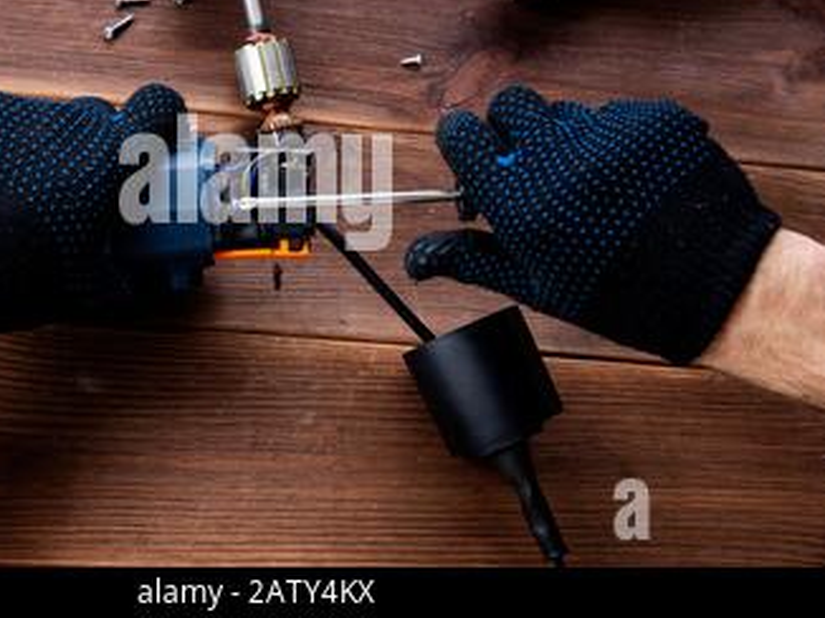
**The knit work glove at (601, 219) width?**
10.7 centimeters

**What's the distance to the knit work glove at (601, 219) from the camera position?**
78.5 centimeters

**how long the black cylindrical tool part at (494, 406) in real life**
12.8 centimeters

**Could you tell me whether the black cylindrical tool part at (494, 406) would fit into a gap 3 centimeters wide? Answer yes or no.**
No

